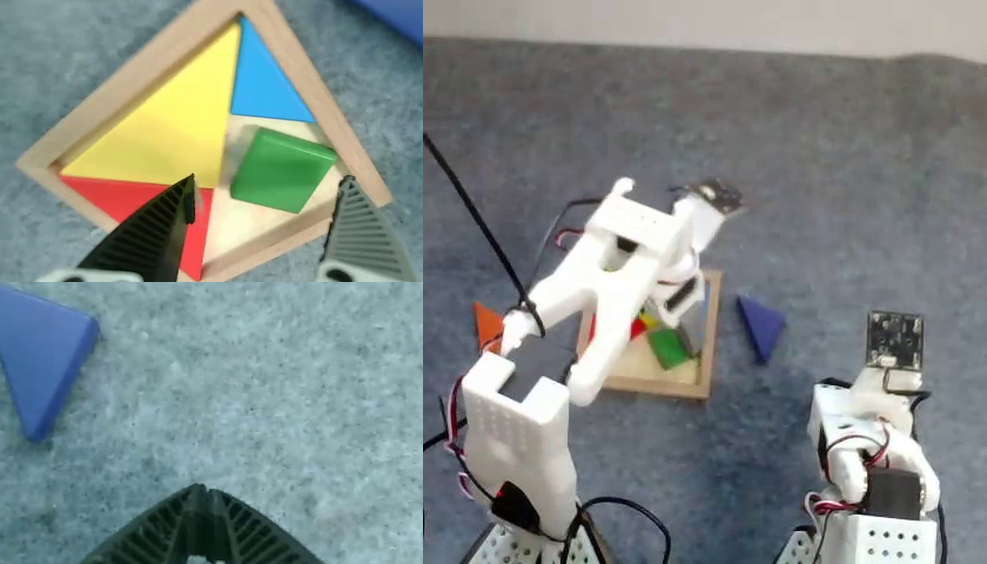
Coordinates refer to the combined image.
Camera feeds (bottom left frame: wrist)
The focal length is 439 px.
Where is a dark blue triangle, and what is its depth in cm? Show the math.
Location: (34, 351)
Edge pixels: (1, 361), (99, 329)
Size in pixels = √((99 - 1)² + (361 - 329)²) = 103 px
Actual size ≈ 3.4 cm
Depth = focal length × actual size / size in pixels = 439 × 3.4 / 103 = 14.5 cm
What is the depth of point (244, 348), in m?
0.156
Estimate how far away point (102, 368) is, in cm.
15.6
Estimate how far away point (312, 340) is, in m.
0.156
